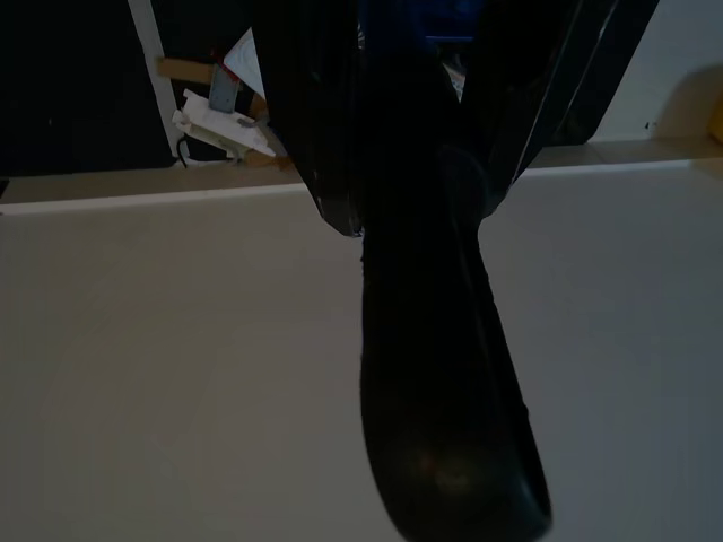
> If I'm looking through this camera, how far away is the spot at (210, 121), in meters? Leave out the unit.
0.849
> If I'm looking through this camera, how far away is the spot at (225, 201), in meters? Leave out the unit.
0.882
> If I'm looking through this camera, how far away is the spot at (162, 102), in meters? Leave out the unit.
0.834
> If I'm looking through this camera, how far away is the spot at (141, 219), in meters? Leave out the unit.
0.836
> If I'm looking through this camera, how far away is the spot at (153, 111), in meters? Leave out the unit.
0.840
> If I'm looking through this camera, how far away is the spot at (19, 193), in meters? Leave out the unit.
0.852
